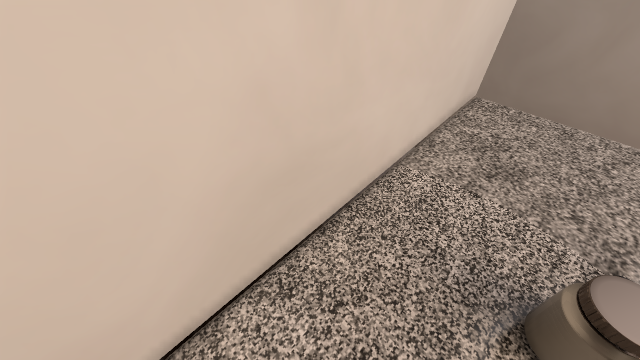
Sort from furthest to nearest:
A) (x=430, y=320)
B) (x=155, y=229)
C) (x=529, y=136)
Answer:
(x=529, y=136), (x=430, y=320), (x=155, y=229)

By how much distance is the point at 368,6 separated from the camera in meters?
0.326

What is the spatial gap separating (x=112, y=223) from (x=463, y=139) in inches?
31.45

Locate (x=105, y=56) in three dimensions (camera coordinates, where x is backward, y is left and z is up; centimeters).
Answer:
(-17.2, 14.0, 8.1)

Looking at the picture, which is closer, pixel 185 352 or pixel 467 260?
pixel 185 352

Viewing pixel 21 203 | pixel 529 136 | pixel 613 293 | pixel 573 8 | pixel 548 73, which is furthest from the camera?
pixel 548 73

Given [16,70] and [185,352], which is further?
[185,352]

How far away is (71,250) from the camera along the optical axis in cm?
21.6

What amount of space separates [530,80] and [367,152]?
4.539 ft

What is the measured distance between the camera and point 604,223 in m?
0.537

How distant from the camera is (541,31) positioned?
4.093ft

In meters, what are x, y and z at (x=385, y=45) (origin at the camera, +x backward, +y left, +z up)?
(-0.393, -0.098, 0.201)

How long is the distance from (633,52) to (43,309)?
1866 mm

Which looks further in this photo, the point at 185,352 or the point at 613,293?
the point at 185,352

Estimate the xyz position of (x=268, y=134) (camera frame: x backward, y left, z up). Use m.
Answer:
(-0.311, 0.061, 0.054)

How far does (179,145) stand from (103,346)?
0.246m

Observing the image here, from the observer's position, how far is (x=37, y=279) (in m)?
0.209

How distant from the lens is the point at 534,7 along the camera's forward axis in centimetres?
122.4

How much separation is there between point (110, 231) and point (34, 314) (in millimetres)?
87

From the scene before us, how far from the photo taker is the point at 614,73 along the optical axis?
3.779ft

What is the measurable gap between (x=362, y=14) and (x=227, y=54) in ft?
0.622

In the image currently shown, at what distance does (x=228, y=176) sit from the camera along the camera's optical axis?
29.8 cm

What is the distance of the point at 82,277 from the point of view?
0.234 metres
